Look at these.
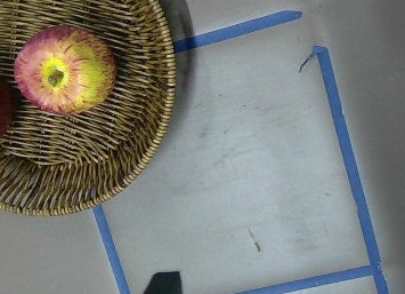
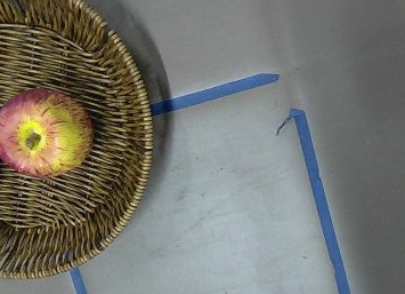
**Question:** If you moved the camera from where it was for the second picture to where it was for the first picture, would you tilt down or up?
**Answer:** Down.

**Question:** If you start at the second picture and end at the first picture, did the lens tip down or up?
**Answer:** Down.

